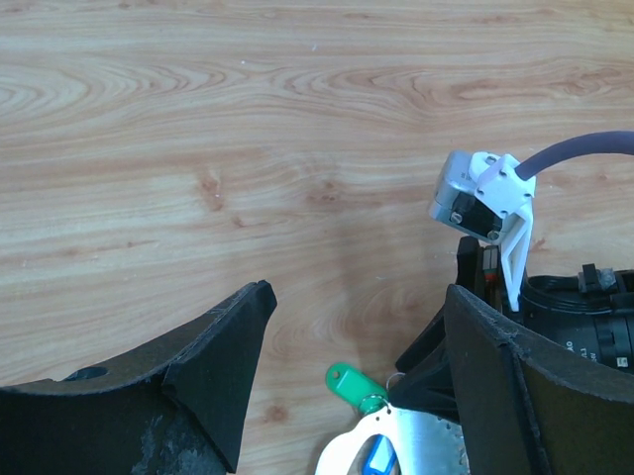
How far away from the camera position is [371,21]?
0.40 meters

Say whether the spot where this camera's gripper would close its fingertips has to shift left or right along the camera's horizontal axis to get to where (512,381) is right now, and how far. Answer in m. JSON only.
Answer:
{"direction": "right", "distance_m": 0.026}

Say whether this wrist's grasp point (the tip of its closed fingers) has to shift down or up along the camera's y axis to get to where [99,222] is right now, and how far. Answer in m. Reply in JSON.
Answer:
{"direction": "up", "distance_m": 0.030}

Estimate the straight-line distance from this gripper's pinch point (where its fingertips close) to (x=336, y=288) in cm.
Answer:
18.3

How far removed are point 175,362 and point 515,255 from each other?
0.559 ft

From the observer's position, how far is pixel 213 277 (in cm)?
31.9

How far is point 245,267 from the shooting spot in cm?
32.4

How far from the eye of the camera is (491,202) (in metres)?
0.19

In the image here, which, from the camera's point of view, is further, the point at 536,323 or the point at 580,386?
the point at 536,323

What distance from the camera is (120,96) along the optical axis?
1.122 ft

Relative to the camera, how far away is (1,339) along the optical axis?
0.29 meters

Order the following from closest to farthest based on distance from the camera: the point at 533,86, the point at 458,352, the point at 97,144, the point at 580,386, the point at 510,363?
the point at 580,386, the point at 510,363, the point at 458,352, the point at 97,144, the point at 533,86

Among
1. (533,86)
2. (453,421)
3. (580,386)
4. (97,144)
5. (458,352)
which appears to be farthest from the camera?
(533,86)

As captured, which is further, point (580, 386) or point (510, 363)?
point (510, 363)

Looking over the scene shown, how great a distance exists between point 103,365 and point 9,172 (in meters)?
0.30

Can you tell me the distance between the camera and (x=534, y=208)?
37.5 cm

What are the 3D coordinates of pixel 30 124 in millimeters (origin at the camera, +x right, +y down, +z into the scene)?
(-205, -82, 327)

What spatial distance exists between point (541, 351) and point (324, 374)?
0.24 meters

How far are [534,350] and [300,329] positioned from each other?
245 mm

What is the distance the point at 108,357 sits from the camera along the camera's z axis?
29.7cm

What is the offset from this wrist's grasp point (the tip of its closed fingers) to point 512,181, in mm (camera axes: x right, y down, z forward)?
(75, -44, 35)

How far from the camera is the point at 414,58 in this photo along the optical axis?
0.39 meters

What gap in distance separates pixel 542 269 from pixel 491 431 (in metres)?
0.31

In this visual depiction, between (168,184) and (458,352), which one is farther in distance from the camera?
(168,184)

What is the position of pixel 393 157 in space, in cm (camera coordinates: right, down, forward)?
(6.7, -6.9, 36.5)

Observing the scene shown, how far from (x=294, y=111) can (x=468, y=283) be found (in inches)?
8.09

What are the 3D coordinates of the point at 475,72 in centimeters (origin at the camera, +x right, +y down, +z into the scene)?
(15.4, -16.0, 40.2)
